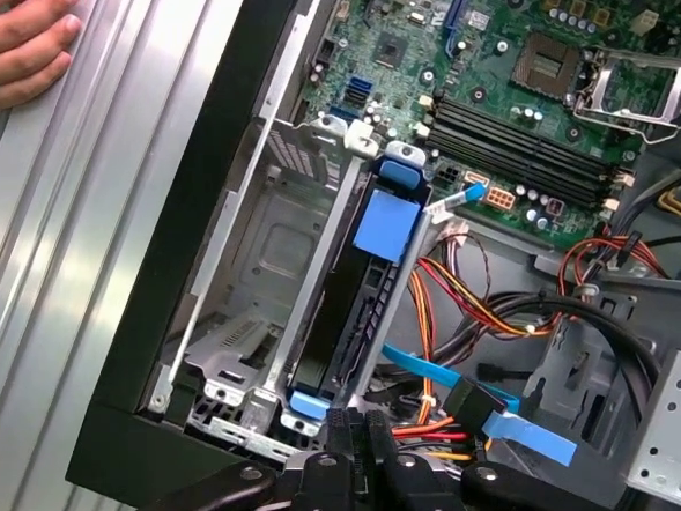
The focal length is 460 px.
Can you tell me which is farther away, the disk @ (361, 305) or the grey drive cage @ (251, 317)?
The grey drive cage
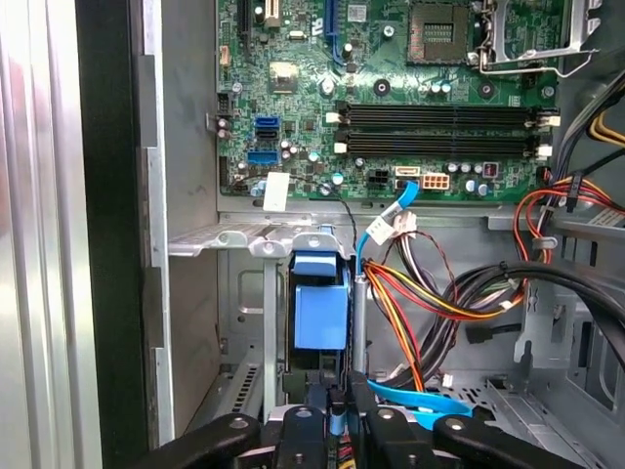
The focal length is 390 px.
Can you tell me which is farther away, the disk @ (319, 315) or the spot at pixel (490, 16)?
The spot at pixel (490, 16)
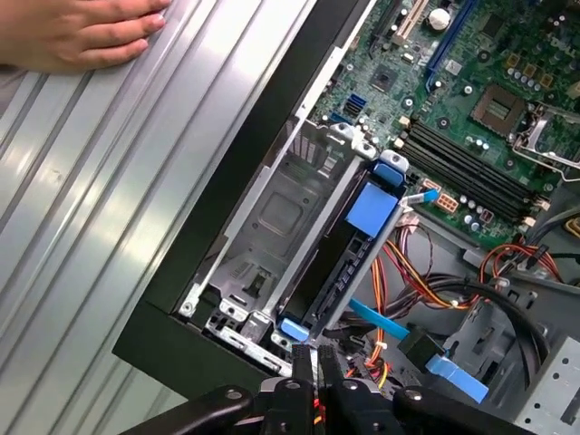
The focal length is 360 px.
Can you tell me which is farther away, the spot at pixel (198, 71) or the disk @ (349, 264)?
The spot at pixel (198, 71)
